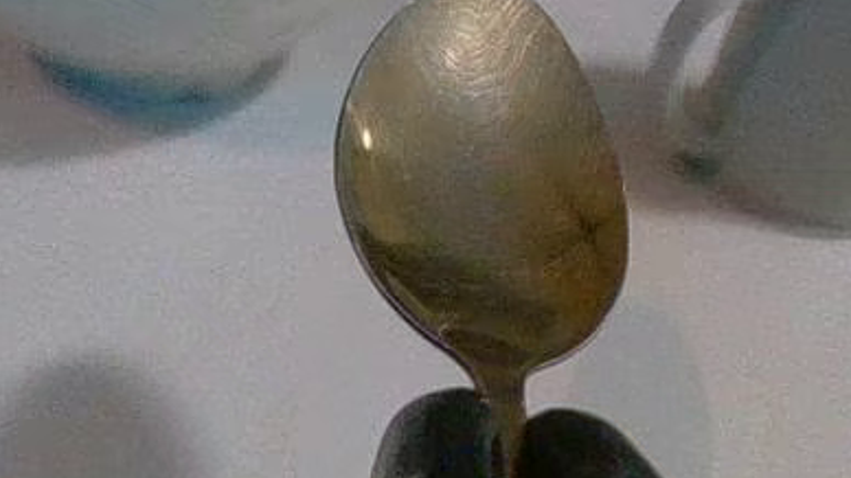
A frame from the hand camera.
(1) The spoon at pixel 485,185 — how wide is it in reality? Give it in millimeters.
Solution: 49
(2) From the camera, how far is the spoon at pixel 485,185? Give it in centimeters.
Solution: 11.8
